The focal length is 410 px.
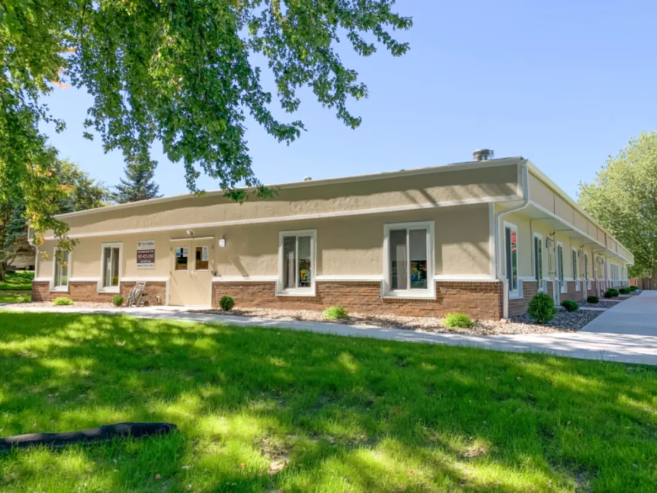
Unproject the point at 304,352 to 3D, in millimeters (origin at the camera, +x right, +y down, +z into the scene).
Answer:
(-331, 1466, 5746)

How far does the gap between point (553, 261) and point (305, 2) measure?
1254 cm

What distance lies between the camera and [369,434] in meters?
3.39

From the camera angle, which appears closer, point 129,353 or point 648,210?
point 129,353

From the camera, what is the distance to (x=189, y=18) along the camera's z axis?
6.39 m

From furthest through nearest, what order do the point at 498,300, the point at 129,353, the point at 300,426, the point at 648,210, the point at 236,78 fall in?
the point at 648,210 > the point at 498,300 > the point at 236,78 > the point at 129,353 > the point at 300,426

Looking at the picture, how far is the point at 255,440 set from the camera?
3258 mm

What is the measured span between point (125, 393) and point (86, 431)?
3.85 ft

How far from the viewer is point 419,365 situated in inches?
202

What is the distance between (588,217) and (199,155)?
18478 millimetres

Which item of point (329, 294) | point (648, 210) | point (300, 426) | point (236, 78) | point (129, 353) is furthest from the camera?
point (648, 210)

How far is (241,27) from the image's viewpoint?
10.0 meters

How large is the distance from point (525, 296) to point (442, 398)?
8.62 metres

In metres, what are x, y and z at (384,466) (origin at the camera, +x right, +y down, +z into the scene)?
(0.38, 1.51, 2.84)

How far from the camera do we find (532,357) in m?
5.44

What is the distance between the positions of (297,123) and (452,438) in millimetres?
6165

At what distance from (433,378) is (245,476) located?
2.52 m

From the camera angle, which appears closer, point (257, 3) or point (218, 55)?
point (218, 55)

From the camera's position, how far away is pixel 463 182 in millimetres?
9930

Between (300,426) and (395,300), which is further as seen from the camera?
(395,300)

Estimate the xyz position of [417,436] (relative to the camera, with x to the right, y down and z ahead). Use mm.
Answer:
(721, 1528, 3334)

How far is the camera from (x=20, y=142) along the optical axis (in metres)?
8.21

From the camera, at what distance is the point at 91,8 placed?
7.88 metres
